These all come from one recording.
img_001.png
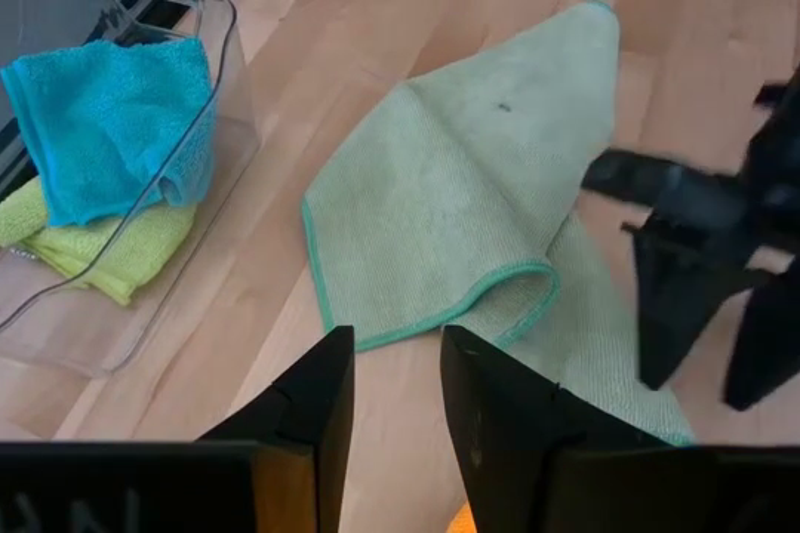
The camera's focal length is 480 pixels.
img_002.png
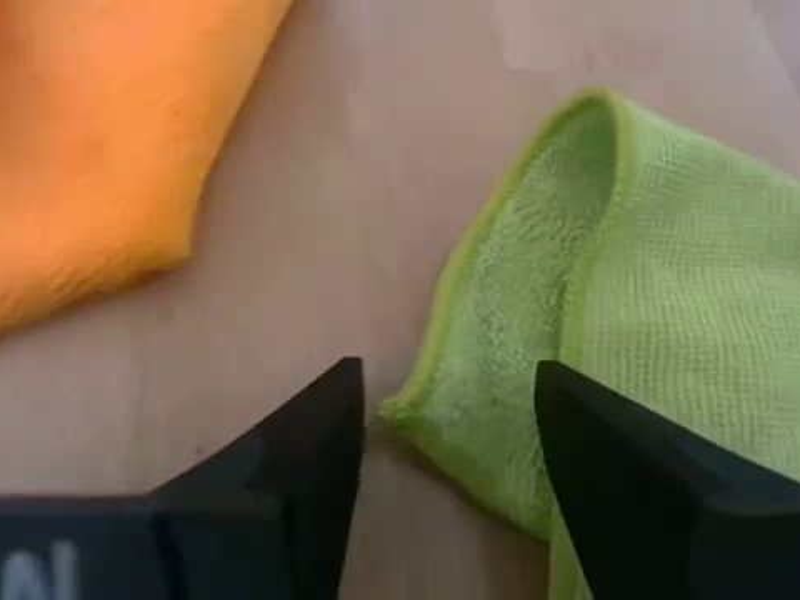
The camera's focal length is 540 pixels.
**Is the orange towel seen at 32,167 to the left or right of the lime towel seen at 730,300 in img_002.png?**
left

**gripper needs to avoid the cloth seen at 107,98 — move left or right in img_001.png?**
right

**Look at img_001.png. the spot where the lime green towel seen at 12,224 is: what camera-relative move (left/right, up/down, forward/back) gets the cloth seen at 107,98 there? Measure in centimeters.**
left 6.6cm, down 8.7cm, back 0.1cm

